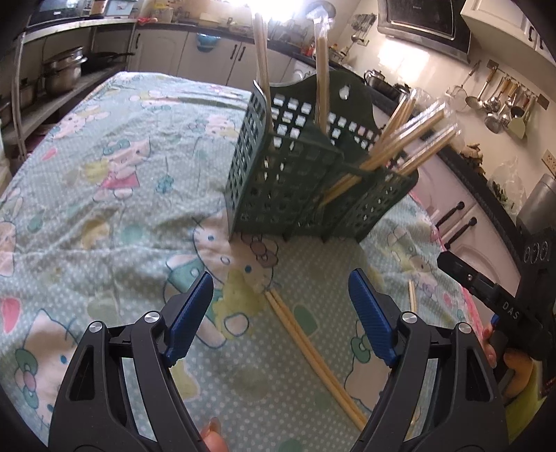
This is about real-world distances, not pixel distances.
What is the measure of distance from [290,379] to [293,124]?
8.68 inches

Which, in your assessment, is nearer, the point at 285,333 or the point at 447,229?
the point at 285,333

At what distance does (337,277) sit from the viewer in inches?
8.23

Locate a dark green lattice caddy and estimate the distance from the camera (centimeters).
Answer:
(299, 188), 16.9 centimeters

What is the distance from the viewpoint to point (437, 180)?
1.585ft

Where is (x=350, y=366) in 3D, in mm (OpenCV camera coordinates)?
(63, 124, 146)

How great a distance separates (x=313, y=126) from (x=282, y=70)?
162.6 cm

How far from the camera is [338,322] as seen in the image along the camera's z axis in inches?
6.80

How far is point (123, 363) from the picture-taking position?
8.7 centimetres

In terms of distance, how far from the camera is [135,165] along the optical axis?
19.8 cm

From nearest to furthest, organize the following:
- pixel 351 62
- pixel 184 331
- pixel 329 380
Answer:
1. pixel 184 331
2. pixel 329 380
3. pixel 351 62

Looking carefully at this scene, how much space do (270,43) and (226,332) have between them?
70.99 inches

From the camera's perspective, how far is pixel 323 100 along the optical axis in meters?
0.160

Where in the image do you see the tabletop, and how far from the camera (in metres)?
(104, 195), 0.158 metres

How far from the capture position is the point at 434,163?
489mm

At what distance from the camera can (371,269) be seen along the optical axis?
0.237 m

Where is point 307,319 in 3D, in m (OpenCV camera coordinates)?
(0.025, 0.081, 0.164)

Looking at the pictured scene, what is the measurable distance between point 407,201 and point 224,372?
1.601 ft

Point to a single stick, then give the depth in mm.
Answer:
(413, 296), 231 mm

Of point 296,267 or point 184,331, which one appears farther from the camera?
point 296,267
